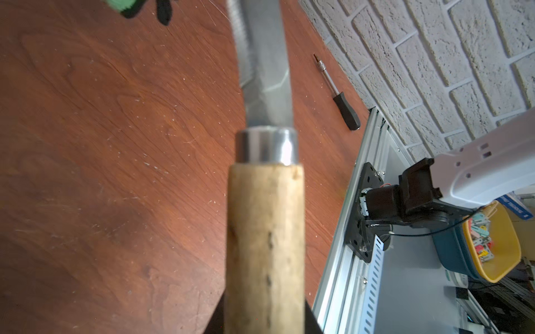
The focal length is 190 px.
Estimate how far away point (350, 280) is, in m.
0.313
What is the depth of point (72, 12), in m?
0.182
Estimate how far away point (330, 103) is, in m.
0.411
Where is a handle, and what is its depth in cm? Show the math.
Position in the image: (348, 113)
Endpoints: (338, 94), (356, 129)
Size in the image = √((356 - 338)² + (129 - 94)²) = 39 px
Physical size ≈ 8.3 cm
Distance = focal length · physical size / size in the image = 190 · 8.3 / 39 = 40.4 cm
